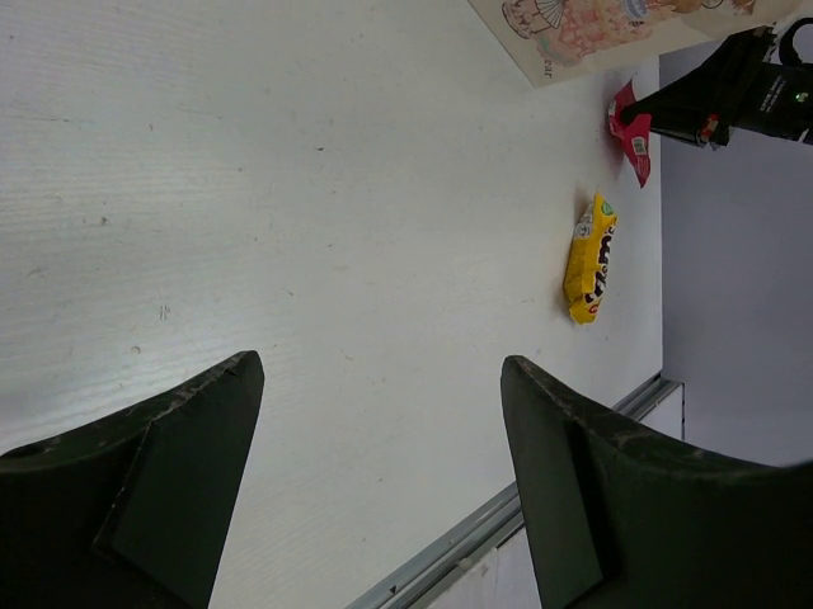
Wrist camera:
The yellow packet at [586, 278] lies at a distance from the red-pink packet at [633, 133] of about 0.178 meters.
The yellow packet at [586, 278] measures 0.035 meters across.
The real-world length of the yellow packet at [586, 278] comes to approximately 0.124 meters.
